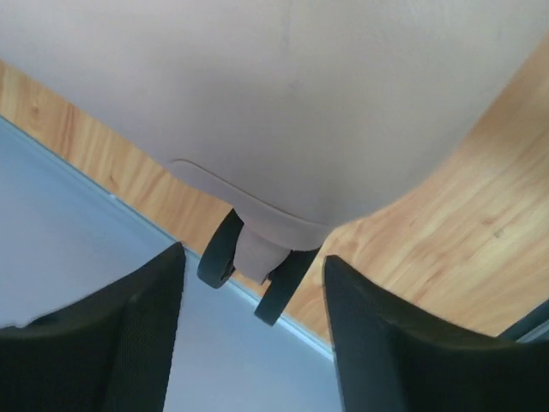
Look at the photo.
So how far away from us is point x=93, y=251 in this picture? -> 425 mm.
farther from camera: point x=316, y=209 or point x=464, y=156? -> Point x=464, y=156.
Which is more close to camera, point x=244, y=39 or point x=117, y=246? -> Point x=244, y=39.
How far from the camera would you say point x=4, y=98 is? -> 434 mm.
Please tell me the depth of point x=494, y=171 as seen from the camera. -> 311 mm.
